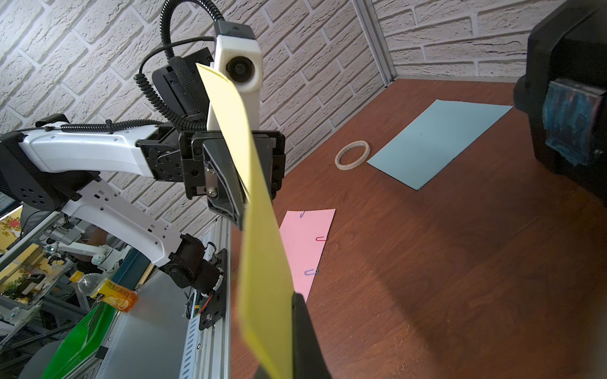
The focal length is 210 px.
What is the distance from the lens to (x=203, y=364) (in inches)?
16.08

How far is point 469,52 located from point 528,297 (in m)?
0.484

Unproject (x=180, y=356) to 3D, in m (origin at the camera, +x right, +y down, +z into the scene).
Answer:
(-0.243, 0.346, 0.461)

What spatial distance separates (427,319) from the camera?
0.250 metres

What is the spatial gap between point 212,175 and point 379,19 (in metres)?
0.725

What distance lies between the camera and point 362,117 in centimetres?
64.6

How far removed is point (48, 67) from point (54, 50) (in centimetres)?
4.4

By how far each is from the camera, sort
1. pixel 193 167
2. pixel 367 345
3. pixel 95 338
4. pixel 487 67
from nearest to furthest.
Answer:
pixel 193 167 → pixel 367 345 → pixel 487 67 → pixel 95 338

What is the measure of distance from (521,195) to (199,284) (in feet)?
1.973

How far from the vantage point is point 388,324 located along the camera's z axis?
0.269m

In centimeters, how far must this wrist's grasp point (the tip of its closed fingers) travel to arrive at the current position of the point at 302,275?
32.3

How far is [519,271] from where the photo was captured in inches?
9.03

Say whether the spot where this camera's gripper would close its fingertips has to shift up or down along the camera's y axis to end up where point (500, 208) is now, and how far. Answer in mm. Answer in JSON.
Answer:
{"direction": "up", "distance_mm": 23}

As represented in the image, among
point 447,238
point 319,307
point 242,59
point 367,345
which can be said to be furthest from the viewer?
point 319,307

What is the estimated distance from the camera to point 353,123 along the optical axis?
65.6 centimetres

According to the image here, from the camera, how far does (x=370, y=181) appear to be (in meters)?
0.453

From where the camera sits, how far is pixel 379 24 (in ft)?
2.143

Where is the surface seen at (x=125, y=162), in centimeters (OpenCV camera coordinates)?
(-22.6, -3.0, 28.8)

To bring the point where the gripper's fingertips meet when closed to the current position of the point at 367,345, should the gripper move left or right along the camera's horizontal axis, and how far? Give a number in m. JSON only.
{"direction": "right", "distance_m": 0.093}

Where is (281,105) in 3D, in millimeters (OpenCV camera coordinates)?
(-39, -249, 704)

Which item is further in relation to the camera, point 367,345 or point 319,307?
point 319,307

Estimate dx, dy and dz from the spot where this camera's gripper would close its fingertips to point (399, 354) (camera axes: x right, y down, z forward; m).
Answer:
(0.122, 0.130, 0.150)

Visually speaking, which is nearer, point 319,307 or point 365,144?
point 319,307

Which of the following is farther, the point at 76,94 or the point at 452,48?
the point at 76,94

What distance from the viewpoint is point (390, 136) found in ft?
1.656

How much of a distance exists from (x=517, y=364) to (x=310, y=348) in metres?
0.256

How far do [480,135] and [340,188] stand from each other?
0.262m
